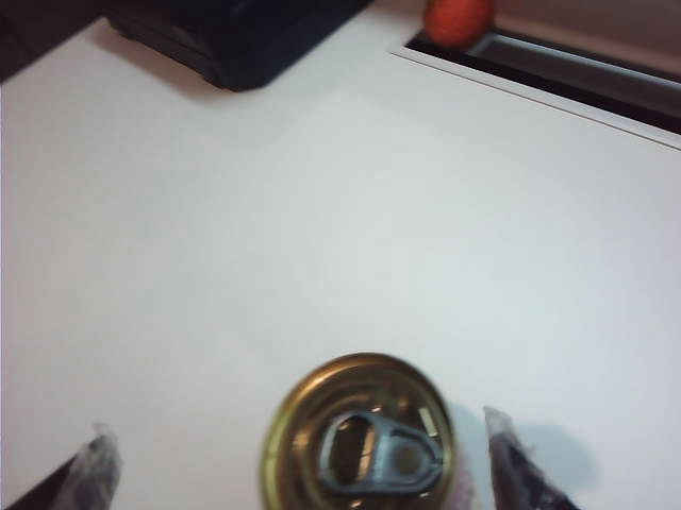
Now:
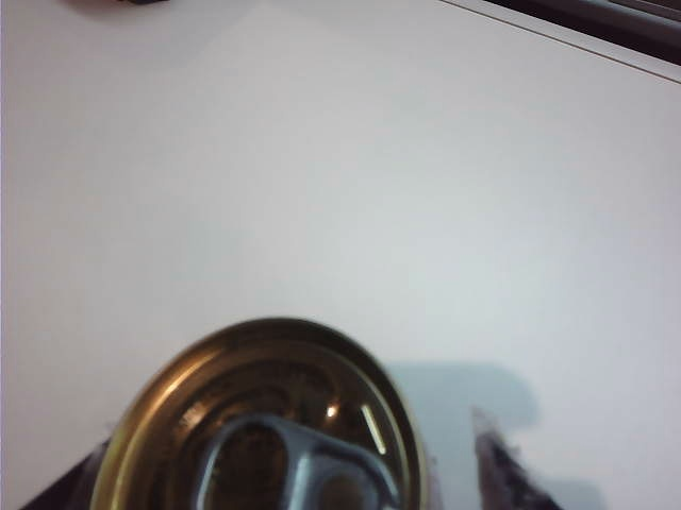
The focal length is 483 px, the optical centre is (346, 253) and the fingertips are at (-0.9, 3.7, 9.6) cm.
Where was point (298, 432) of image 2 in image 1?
[382, 421]
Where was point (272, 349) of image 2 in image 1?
[369, 370]
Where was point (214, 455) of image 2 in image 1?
[332, 433]
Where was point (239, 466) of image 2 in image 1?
[347, 441]
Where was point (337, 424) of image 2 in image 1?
[405, 418]
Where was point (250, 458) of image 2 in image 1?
[353, 436]
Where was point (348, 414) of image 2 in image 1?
[411, 413]
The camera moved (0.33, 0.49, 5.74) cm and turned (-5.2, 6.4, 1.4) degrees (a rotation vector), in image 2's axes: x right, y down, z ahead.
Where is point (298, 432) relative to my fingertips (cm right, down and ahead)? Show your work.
Same point in image 1: (382, 421)
Lens distortion: small
With the camera's turn undone = (382, 421) rotated by (5.2, -6.4, -1.4) degrees = (331, 373)
Disparity in y = 373 − 432 = -59 px
Pixels from centre = 373 − 253 = 120 px
Depth = (focal length × move down − pixels from centre × move ahead) / disparity = (483 × 0.49 − 120 × 5.74) / (-59) = (236.67 − 688.8) / (-59) = -452.13 / (-59) = 7.7 cm
Right of the camera = (x − centre x) × depth / focal length = (298 − 346) × 7.7 / 483 = -0.8 cm
Down from the camera = (y − centre y) × depth / focal length = (432 − 253) × 7.7 / 483 = 2.9 cm
Offset = (right, down, depth) − fingertips = (-0.8, 2.9, 7.7) − (-0.9, 3.7, 9.6) = (0.1, -0.8, -1.9) cm
Would the fingertips close on that exact spot? maybe
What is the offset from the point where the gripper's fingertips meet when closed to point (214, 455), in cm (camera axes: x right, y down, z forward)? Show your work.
Same point in image 1: (332, 433)
Lens distortion: small
With the camera's turn undone = (332, 433) rotated by (5.2, -6.4, -1.4) degrees = (283, 387)
Disparity in x = 283 − 214 = 69 px
Pixels from centre = 283 − 346 = -63 px
Depth = (focal length × move right − pixels from centre × move ahead) / disparity = (483 × 0.33 − (-63) × 5.74) / 69 = (159.39 − (-361.62)) / 69 = 521.01 / 69 = 7.6 cm
Right of the camera = (x − centre x) × depth / focal length = (214 − 346) × 7.6 / 483 = -2.1 cm
Down from the camera = (y − centre y) × depth / focal length = (455 − 253) × 7.6 / 483 = 3.2 cm
Offset = (right, down, depth) − fingertips = (-2.1, 3.2, 7.6) − (-0.9, 3.7, 9.6) = (-1.2, -0.5, -2.0) cm
Would the fingertips close on that exact spot? maybe
